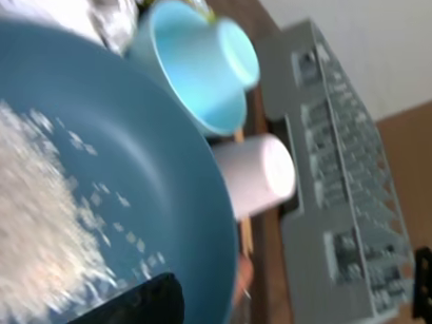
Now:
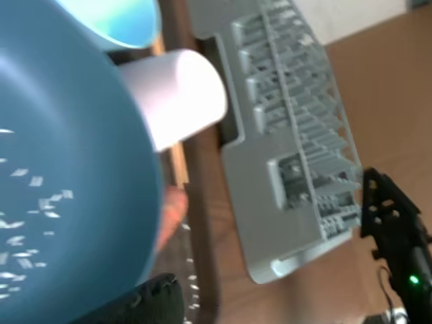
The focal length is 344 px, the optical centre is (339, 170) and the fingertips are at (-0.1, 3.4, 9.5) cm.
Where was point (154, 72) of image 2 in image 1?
[241, 157]
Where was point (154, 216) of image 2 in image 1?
[231, 273]
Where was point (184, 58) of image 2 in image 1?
[268, 144]
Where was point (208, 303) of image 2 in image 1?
out of view
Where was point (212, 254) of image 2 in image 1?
[268, 323]
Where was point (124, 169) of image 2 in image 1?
[209, 237]
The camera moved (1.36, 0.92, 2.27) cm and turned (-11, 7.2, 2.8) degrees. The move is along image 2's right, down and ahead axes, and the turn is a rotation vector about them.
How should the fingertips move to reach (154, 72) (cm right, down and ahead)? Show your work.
Same point in image 1: (241, 157)
Lens distortion: small
Without the rotation = (241, 157) rotated by (11, -7.2, -2.8) degrees = (187, 94)
Disparity in x = 187 - 154 = 33 px
Pixels from centre = 187 - 339 = -152 px
Depth = (focal length * move right - pixels from centre * move ahead) / disparity = (344 * 1.36 - (-152) * 2.27) / 33 = (467.84 - (-345.04)) / 33 = 812.88 / 33 = 24.6 cm
Right of the camera: about -13.4 cm
Down from the camera: about -7.1 cm
Offset = (right, down, depth) - fingertips = (-13.4, -7.1, 24.6) - (-0.1, 3.4, 9.5) = (-13.3, -10.5, 15.1) cm
Would the fingertips close on that exact spot? no
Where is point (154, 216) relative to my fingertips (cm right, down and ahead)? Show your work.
Same point in image 1: (231, 273)
Lens distortion: small
Without the rotation = (231, 273) rotated by (11, -7.2, -2.8) degrees = (190, 213)
Disparity in x = 190 - 154 = 36 px
Pixels from centre = 190 - 339 = -149 px
Depth = (focal length * move right - pixels from centre * move ahead) / disparity = (344 * 1.36 - (-149) * 2.27) / 36 = (467.84 - (-338.23)) / 36 = 806.07 / 36 = 22.4 cm
Right of the camera: about -12.2 cm
Down from the camera: about 3.1 cm
Offset = (right, down, depth) - fingertips = (-12.2, 3.1, 22.4) - (-0.1, 3.4, 9.5) = (-12.1, -0.3, 12.9) cm
Would the fingertips close on that exact spot? no
